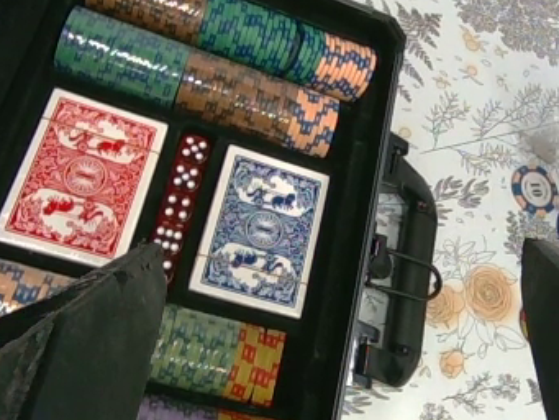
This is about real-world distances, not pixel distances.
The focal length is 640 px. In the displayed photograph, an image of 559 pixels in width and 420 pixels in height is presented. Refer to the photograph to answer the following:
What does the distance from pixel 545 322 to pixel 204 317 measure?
0.768 feet

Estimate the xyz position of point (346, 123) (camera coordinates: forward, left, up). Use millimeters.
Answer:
(409, -43, 55)

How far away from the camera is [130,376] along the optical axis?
0.428 feet

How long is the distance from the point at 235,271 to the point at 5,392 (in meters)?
0.279

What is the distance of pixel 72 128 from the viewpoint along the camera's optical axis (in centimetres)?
36.4

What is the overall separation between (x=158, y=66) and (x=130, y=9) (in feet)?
0.146

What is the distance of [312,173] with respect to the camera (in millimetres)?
395

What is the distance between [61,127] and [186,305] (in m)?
0.119

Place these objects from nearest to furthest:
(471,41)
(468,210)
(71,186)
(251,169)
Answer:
1. (71,186)
2. (251,169)
3. (468,210)
4. (471,41)

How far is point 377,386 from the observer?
395 millimetres

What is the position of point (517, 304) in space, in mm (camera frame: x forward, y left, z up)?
(439, -167, -66)

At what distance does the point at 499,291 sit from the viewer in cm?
43.8

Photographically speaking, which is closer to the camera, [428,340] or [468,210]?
[428,340]

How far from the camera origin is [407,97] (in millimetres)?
465

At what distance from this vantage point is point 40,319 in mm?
104

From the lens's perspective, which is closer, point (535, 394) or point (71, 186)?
point (71, 186)

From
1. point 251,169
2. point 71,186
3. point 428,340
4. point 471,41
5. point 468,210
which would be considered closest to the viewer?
point 71,186

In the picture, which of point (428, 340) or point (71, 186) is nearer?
point (71, 186)

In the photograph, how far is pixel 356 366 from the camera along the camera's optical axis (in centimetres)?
35.5

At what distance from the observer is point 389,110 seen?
1.303 ft

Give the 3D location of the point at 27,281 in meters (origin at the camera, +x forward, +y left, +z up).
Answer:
(0.317, 0.118, -0.033)

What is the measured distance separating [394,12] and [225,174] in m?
0.207

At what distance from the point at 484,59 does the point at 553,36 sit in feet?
0.276
